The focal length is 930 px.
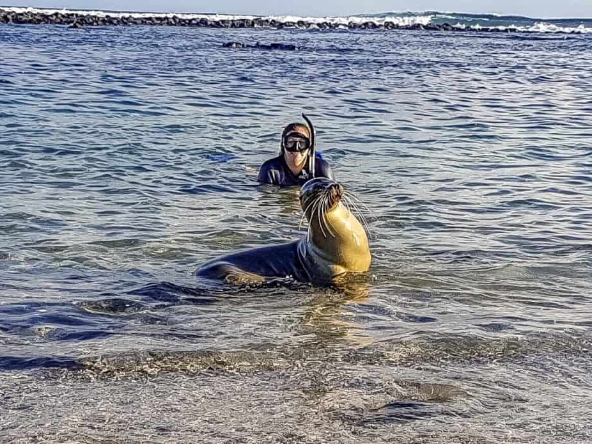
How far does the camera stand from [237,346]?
4772mm

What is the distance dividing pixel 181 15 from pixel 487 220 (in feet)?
203

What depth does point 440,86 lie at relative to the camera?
20.5 meters

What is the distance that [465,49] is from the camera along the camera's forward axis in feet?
113

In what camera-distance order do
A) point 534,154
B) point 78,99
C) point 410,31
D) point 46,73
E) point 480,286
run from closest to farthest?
point 480,286
point 534,154
point 78,99
point 46,73
point 410,31

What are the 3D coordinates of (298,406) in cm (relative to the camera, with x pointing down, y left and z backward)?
(76, -1, -382)

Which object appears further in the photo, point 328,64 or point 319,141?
point 328,64

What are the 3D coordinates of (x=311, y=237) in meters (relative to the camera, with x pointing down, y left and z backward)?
(0.11, -0.11, -6.62)

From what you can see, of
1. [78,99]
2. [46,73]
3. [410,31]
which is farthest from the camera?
[410,31]

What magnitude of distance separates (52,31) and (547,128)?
27624 millimetres

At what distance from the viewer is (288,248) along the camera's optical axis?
666 centimetres

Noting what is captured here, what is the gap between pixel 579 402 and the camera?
12.8 feet

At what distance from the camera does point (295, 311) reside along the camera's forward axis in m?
5.67

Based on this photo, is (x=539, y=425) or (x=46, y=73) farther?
(x=46, y=73)

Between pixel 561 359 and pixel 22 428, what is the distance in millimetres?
2577

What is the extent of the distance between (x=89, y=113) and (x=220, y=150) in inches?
146

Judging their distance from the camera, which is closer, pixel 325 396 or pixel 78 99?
pixel 325 396

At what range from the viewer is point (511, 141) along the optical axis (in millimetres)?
13295

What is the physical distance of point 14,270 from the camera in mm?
6417

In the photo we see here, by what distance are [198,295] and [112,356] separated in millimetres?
1473

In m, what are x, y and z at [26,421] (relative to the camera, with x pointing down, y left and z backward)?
(0.77, 1.04, -3.59)

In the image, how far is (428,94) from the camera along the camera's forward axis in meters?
19.0

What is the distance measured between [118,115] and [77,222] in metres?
7.15
